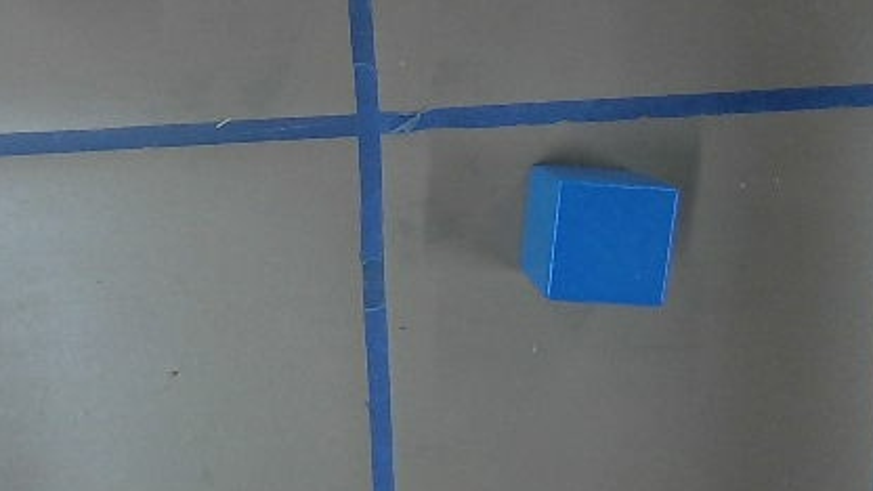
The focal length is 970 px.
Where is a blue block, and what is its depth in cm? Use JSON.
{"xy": [597, 223], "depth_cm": 38.4}
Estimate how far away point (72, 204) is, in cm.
43.2
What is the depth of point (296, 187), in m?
0.43
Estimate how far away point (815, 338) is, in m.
0.45
